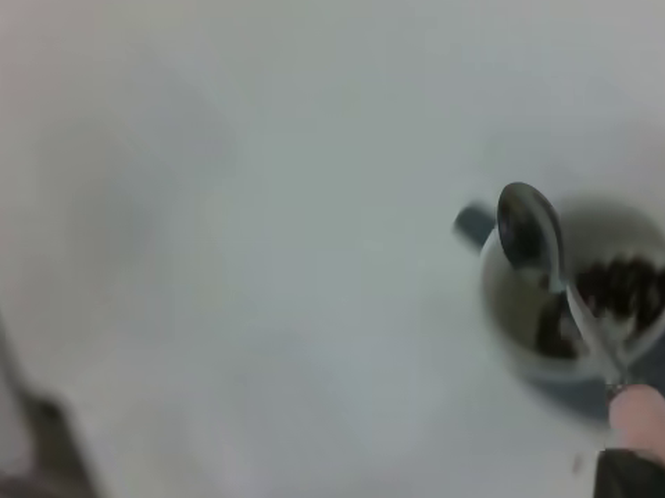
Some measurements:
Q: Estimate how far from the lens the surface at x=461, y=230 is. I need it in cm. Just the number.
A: 44.1
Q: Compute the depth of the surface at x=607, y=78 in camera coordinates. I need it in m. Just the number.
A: 0.426
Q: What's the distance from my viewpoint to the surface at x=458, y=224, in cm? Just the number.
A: 44.3
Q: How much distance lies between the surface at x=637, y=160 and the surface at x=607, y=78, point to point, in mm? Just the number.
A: 50
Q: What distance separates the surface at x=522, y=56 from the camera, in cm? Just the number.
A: 45.6
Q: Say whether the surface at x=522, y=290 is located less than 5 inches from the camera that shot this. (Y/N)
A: N
